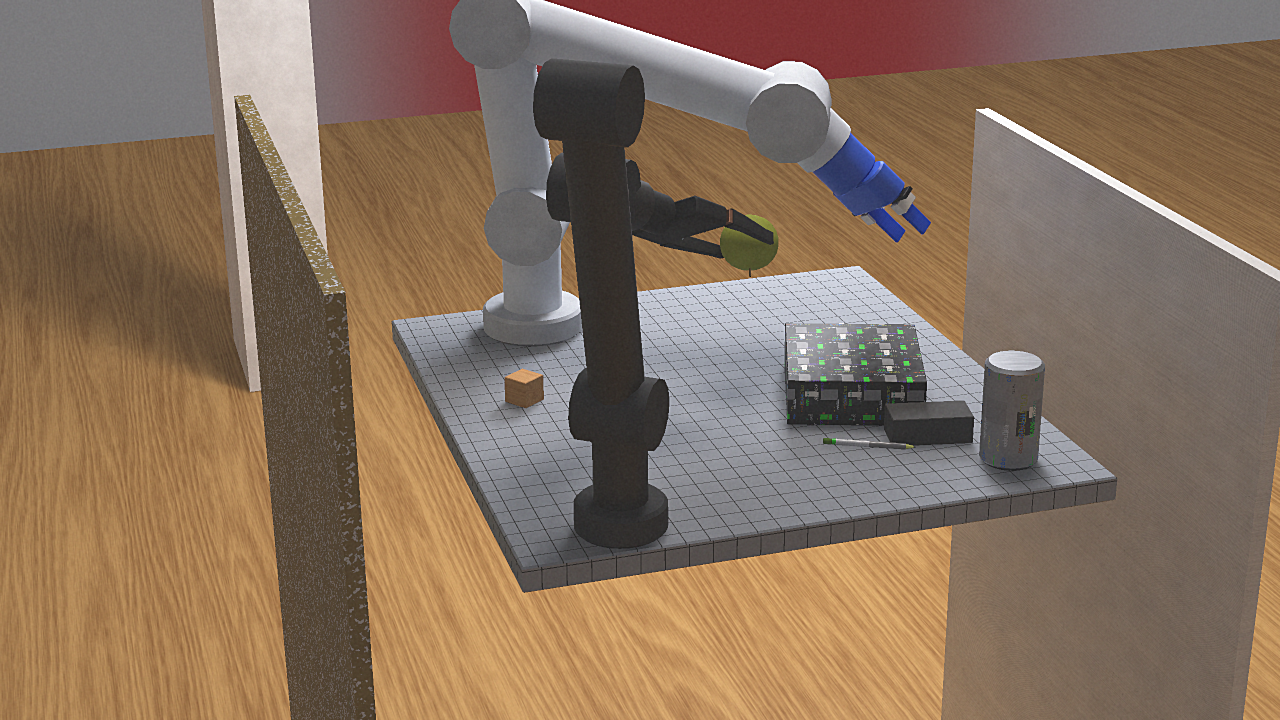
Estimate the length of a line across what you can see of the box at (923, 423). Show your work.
Real size ≈ 10.3 cm
Opposite edges: (884, 425), (973, 421)
Size in the image = √((973 - 884)² + (425 - 421)²) = 89 px
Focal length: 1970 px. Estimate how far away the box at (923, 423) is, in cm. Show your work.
Distance from the camera = focal length × real size / size in the image = 1970 × 10.3 / 89 = 228.0 cm
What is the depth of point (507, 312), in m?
2.582
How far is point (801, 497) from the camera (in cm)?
215.2
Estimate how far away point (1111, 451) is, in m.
2.558
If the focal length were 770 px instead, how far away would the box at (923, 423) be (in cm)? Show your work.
Distance from the camera = focal length × real size / size in the image = 770 × 10.3 / 89 = 89.1 cm
